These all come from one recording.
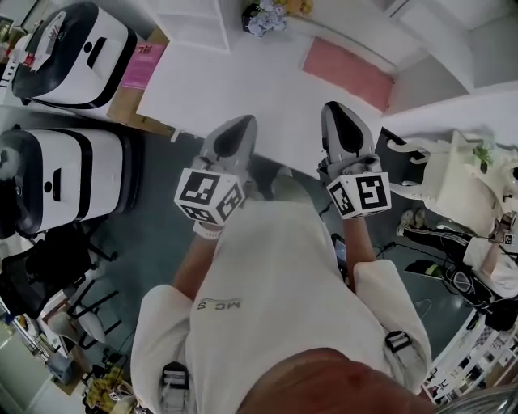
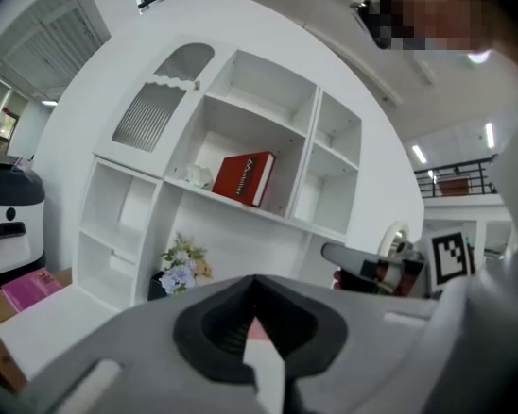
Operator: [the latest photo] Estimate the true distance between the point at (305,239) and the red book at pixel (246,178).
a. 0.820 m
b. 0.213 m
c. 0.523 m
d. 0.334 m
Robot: c.
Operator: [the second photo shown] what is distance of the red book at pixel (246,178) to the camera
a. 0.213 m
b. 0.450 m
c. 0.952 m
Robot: b.
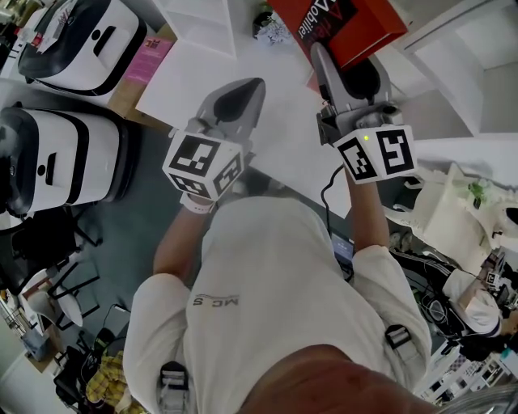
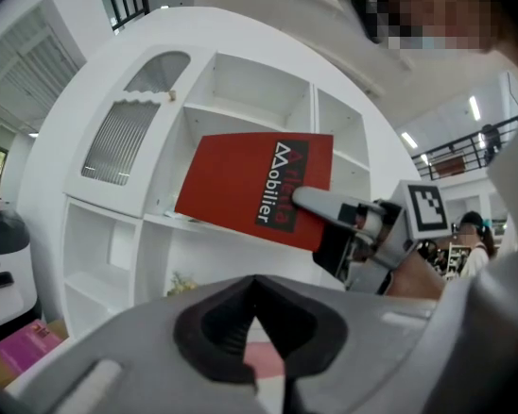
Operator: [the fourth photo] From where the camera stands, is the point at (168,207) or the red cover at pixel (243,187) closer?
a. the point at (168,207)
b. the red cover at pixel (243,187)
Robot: b.
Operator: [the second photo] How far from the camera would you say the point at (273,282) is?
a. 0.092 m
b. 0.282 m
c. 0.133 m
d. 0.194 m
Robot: a.
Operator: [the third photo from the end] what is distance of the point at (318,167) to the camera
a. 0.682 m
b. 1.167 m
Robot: a.
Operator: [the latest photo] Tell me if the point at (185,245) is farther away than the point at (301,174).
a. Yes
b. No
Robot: a.
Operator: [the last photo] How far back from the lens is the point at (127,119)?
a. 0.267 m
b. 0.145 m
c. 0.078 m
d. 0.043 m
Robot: a.
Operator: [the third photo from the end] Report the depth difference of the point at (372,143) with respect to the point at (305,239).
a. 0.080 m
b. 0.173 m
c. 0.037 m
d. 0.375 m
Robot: b.
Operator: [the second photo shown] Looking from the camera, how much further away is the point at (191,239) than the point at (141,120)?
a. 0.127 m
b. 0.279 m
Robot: b.
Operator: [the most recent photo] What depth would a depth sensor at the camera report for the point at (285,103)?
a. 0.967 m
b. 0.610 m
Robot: b.
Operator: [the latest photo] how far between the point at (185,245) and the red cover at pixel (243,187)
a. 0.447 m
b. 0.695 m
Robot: a.
